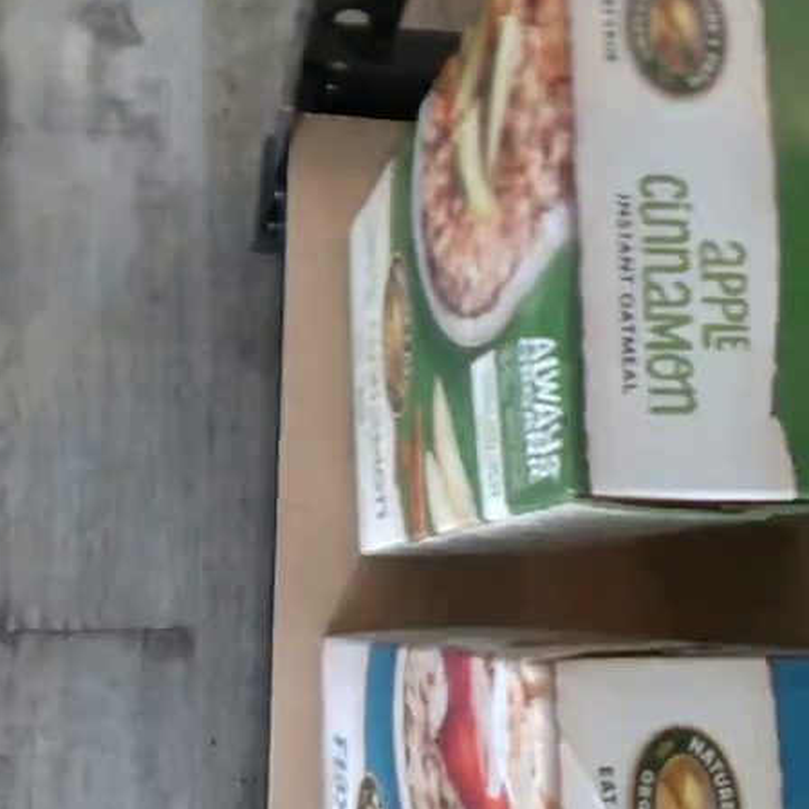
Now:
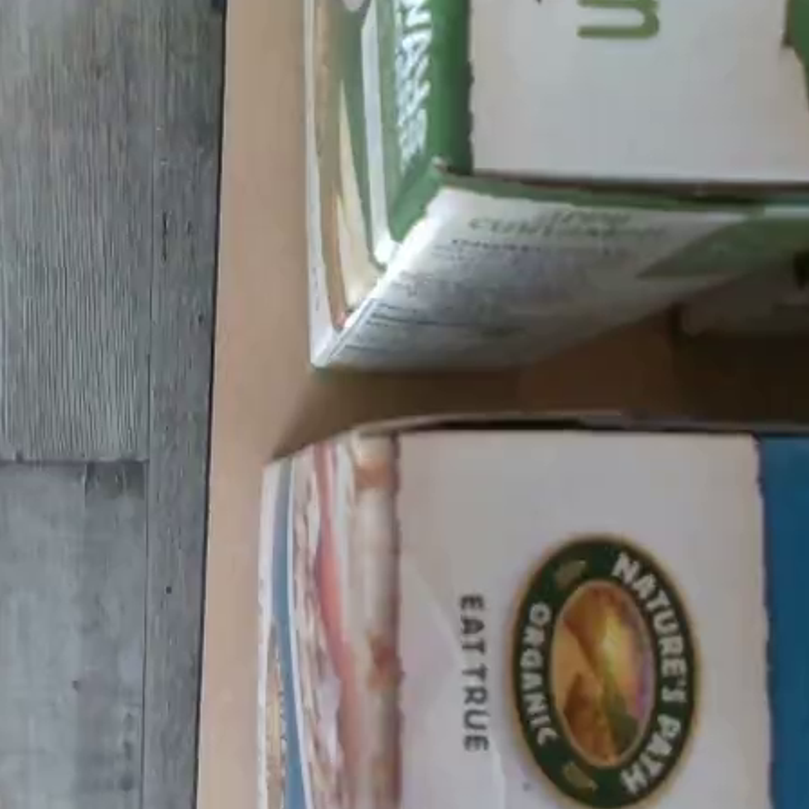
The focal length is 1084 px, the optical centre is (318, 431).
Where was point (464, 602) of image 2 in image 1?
[602, 771]
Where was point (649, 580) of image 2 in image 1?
[710, 753]
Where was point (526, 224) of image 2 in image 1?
[608, 515]
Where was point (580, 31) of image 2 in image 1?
[650, 409]
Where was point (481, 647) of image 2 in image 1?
[613, 799]
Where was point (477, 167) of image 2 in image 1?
[594, 492]
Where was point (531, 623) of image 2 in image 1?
[643, 783]
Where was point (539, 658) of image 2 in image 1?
[648, 805]
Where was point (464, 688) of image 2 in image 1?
out of view
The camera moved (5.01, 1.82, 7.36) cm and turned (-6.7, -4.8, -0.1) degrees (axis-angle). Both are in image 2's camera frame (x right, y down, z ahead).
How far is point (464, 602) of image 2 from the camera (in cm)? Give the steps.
Same point in image 1: (602, 771)
Lens distortion: small
Corrected for the turn = (602, 771) rotated by (6.7, 4.8, 0.1) degrees = (691, 643)
Disparity in x = 691 - 464 = 227 px
Pixels from centre = 691 - 318 = 373 px
Depth = (focal length * move right - pixels from centre * move ahead) / disparity = (1084 * 5.01 - 373 * 7.36) / 227 = (5430.84 - 2745.28) / 227 = 2685.56 / 227 = 11.8 cm
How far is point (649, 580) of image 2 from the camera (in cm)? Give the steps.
Same point in image 1: (710, 753)
Lens distortion: small
Corrected for the turn = (710, 753) rotated by (6.7, 4.8, 0.1) degrees = (803, 628)
Disparity in x = 803 - 649 = 154 px
Pixels from centre = 803 - 318 = 485 px
Depth = (focal length * move right - pixels from centre * move ahead) / disparity = (1084 * 5.01 - 485 * 7.36) / 154 = (5430.84 - 3569.6) / 154 = 1861.24 / 154 = 12.1 cm
